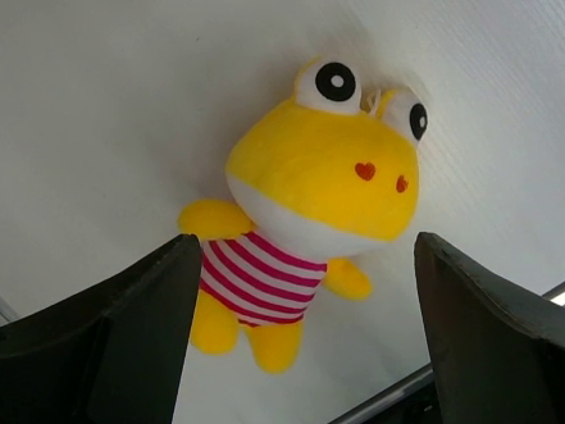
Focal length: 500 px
* **depth separation the surface at column 534, row 382 to the surface at column 340, row 407:** 354 millimeters
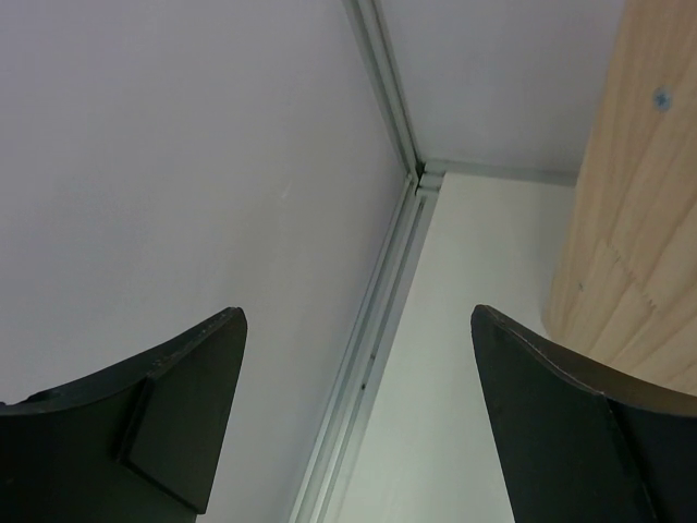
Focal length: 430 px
* **depth separation the surface at column 626, row 313 to the surface at column 222, row 467:** 145 millimeters
